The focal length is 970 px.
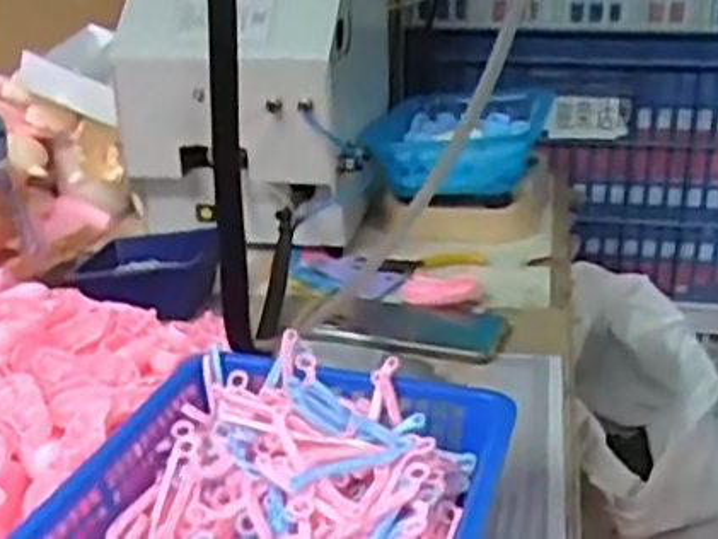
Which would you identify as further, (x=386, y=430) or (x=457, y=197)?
(x=457, y=197)

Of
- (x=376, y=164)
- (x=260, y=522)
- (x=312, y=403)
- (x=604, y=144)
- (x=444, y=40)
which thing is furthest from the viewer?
(x=604, y=144)

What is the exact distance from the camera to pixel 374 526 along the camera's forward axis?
488 millimetres

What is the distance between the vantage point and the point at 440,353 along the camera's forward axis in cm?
74.1

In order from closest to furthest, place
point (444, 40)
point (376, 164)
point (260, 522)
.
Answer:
point (260, 522) → point (376, 164) → point (444, 40)

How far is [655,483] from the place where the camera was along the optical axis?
1024 millimetres

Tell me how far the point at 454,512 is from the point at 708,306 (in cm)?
102.3

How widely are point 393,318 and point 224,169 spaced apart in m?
0.280

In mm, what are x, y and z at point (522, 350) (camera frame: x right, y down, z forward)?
(127, 63, 756)

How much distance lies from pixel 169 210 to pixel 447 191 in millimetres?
273

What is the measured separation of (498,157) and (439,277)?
0.463 feet

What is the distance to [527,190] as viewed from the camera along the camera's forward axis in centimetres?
98.2

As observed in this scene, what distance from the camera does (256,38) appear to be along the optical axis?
0.880 metres

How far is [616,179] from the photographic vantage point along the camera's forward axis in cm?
137.9

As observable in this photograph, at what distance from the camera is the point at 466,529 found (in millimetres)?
555

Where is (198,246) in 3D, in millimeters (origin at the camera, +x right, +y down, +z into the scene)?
(-141, -20, 847)

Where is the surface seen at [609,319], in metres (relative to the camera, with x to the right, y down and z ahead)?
(0.319, 0.064, 1.240)

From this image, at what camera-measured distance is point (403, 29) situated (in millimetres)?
1193

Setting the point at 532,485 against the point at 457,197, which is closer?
the point at 532,485

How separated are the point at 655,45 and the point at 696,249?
34.5 centimetres

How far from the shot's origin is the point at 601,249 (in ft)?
4.750

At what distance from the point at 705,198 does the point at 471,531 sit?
984 mm

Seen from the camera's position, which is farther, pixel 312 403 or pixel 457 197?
pixel 457 197
